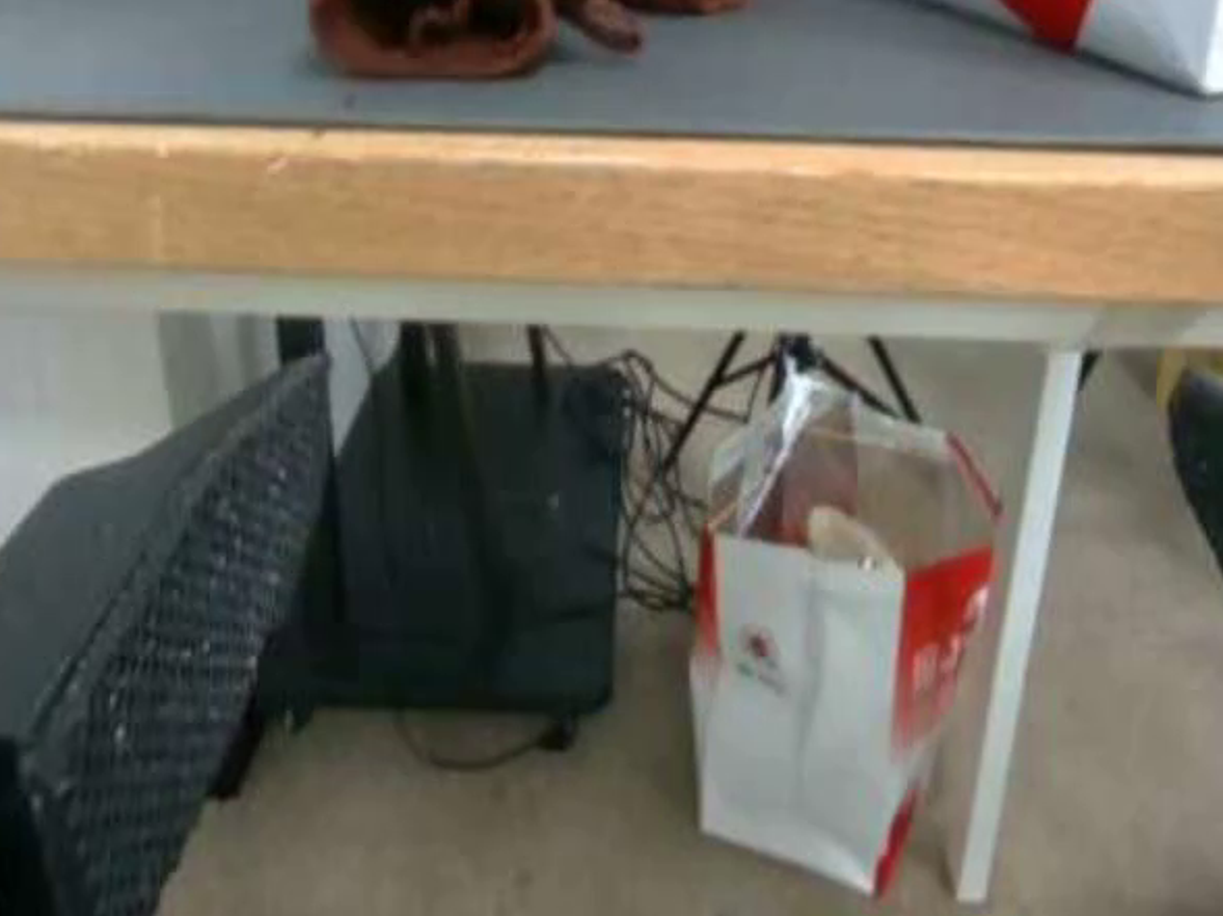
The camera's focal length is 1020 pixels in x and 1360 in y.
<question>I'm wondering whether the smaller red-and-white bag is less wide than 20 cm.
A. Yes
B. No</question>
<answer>B</answer>
